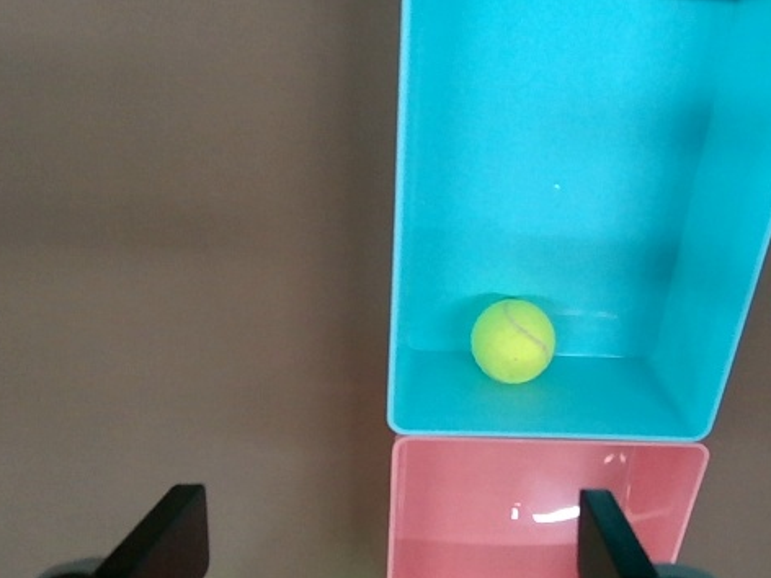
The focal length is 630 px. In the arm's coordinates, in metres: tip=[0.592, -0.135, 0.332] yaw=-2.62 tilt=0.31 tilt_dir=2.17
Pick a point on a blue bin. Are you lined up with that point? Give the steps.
Blue bin: at (605, 108)
Where the gripper would land: (408, 166)
Gap right in the image ≈ 0.145 m
Gap up in the image ≈ 0.040 m
Image right, in the arm's axes = (cos(yaw), sin(yaw)) = (cos(-2.62), sin(-2.62)) = (-0.867, -0.498)
Image up, in the arm's axes = (-sin(yaw), cos(yaw)) = (0.498, -0.867)
Move = gap right × image right + gap up × image up = 0.145 × (-0.867, -0.498) + 0.040 × (0.498, -0.867) = (-0.106, -0.107) m
Target = tip + move = (0.592, -0.135) + (-0.106, -0.107) = (0.486, -0.242) m
Length of the move = √((-0.106)² + (-0.107)²) = 0.151 m
Lined up (within 0.02 m)? 0.151 ≥ 0.02, so no
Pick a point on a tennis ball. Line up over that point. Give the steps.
Tennis ball: at (513, 337)
Where the gripper would land: (408, 166)
Gap right in the image ≈ 0.077 m
Gap up in the image ≈ -0.124 m
Image right, in the arm's axes = (cos(yaw), sin(yaw)) = (cos(-2.62), sin(-2.62)) = (-0.867, -0.498)
Image up, in the arm's axes = (-sin(yaw), cos(yaw)) = (0.498, -0.867)
Move = gap right × image right + gap up × image up = 0.077 × (-0.867, -0.498) + (-0.124) × (0.498, -0.867) = (-0.129, 0.069) m
Target = tip + move = (0.592, -0.135) + (-0.129, 0.069) = (0.463, -0.066) m
Length of the move = √((-0.129)² + 0.069²) = 0.146 m
Lined up already (within 0.02 m)? 0.146 ≥ 0.02, so no
